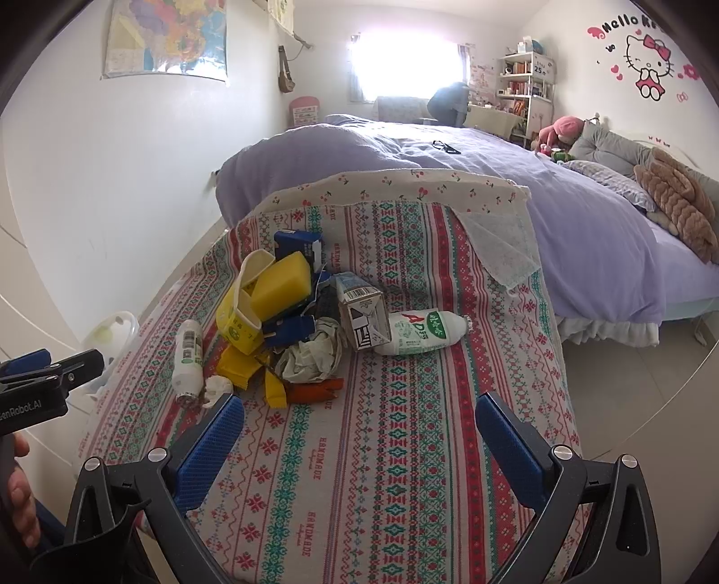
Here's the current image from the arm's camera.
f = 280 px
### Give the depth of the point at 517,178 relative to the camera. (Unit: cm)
~38.3 centimeters

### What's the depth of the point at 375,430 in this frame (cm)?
~23.3 centimeters

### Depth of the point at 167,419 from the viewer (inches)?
~9.0 inches

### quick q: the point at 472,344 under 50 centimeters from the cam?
yes

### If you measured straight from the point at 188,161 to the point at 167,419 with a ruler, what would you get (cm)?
~117.4 centimeters

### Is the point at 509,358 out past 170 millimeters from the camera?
yes

